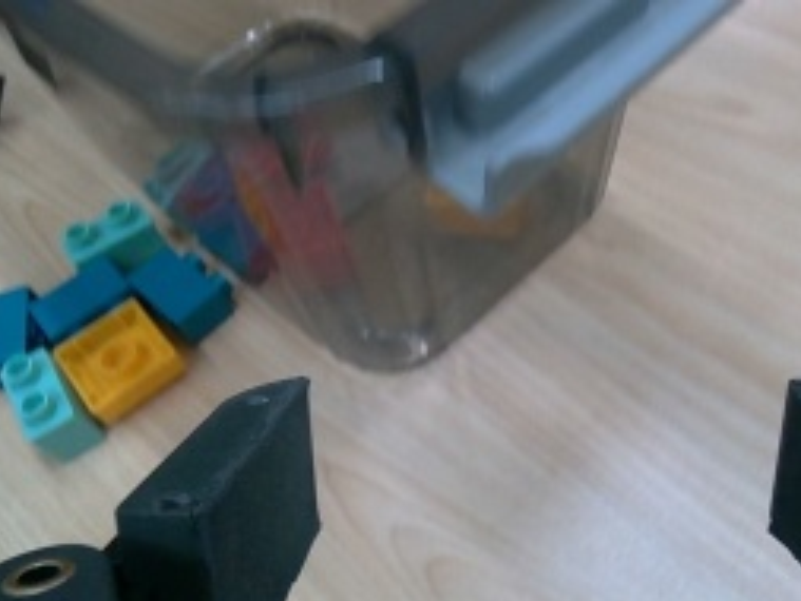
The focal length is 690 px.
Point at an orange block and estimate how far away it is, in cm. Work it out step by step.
Position in the image: (118, 359)
Edges: (78, 389), (159, 334)
Span in the image = √((159 - 78)² + (389 - 334)²) = 98 px
Actual span ≈ 3.1 cm
Distance from the camera = focal length × actual span / span in the image = 690 × 3.1 / 98 = 21.8 cm
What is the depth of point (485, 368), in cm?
23.3
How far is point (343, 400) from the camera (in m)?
0.230
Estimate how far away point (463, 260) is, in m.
0.199
